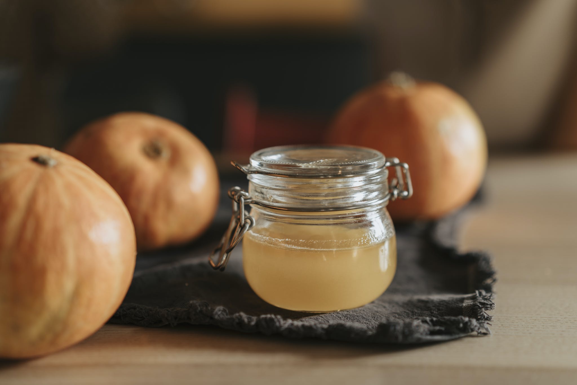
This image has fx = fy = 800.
Prompt: Checking: how far is the metal clasp at (233, 228) from the glass jar at (315, 225)? Give it in m. Return JSON.
Response: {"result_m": 0.06}

Prompt: Find the real distance, not the image one, between the gray cloth napkin at (390, 318) and the blurred pumpkin at (419, 141). Give it in m. Return JSON.
Response: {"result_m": 0.22}

Prompt: Which one is more in the foreground, the metal clasp at (233, 228) or the blurred pumpkin at (419, 141)? Return JSON.
Response: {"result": "metal clasp"}

Prompt: Tell me how far it is between pixel (574, 99) and the jar lid at (315, 161). Give it in m. Return JSON.
Response: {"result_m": 0.50}

